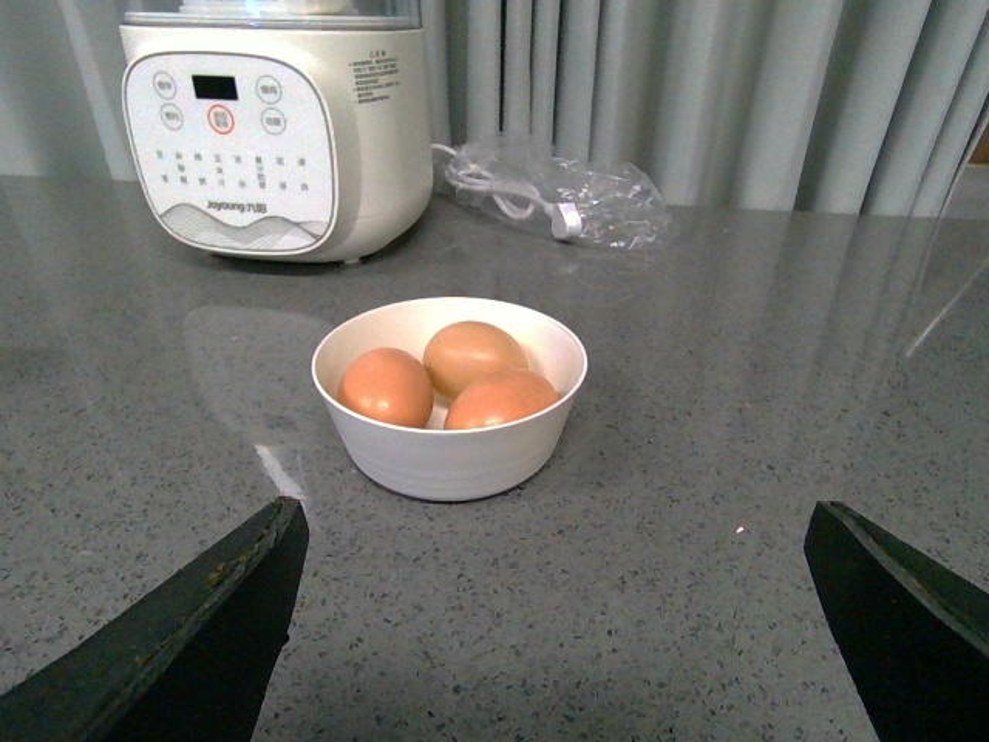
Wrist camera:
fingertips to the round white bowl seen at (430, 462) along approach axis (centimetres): 11
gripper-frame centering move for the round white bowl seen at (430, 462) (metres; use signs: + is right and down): [-0.03, 0.07]
